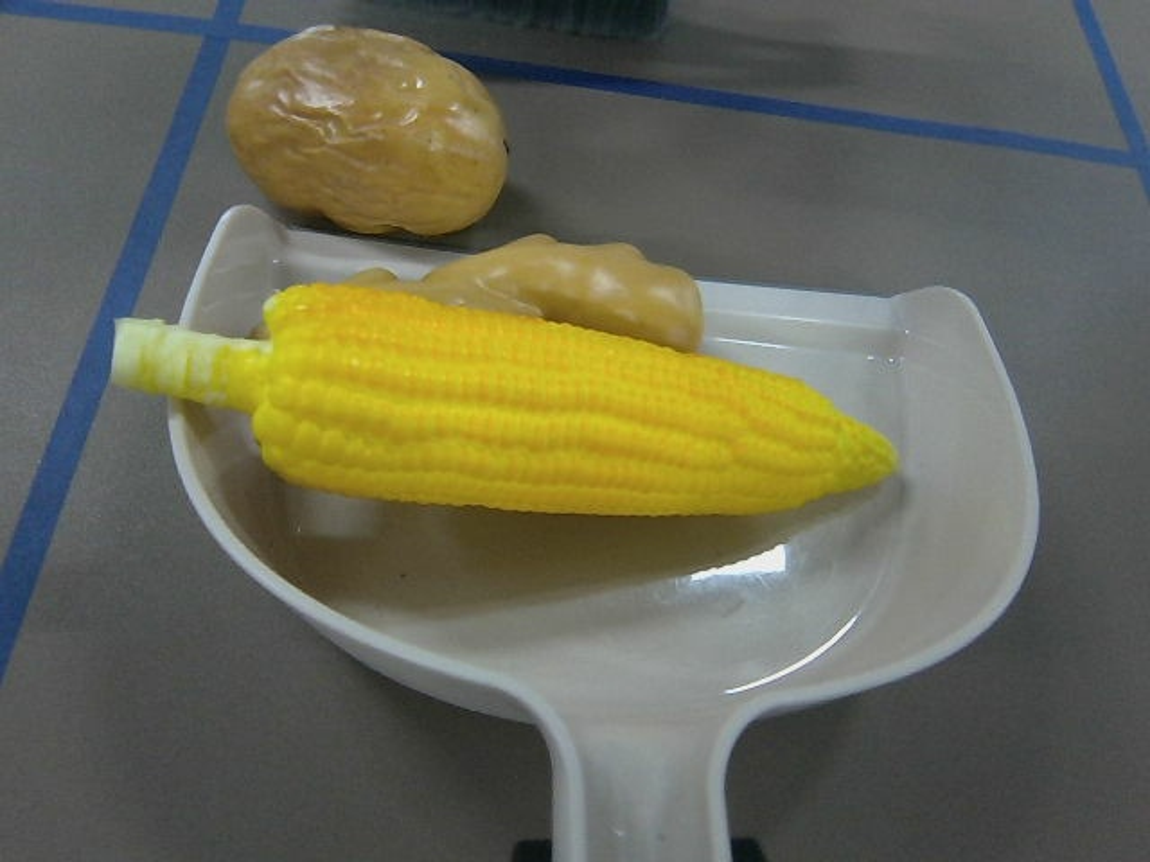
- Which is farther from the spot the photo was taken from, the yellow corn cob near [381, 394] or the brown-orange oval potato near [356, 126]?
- The brown-orange oval potato is the farther one.
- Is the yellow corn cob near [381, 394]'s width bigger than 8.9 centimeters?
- no
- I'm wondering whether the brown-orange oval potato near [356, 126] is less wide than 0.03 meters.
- no
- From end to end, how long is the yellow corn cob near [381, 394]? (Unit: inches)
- About 8 inches.
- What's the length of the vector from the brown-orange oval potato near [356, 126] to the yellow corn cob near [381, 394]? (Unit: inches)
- The distance is about 4 inches.
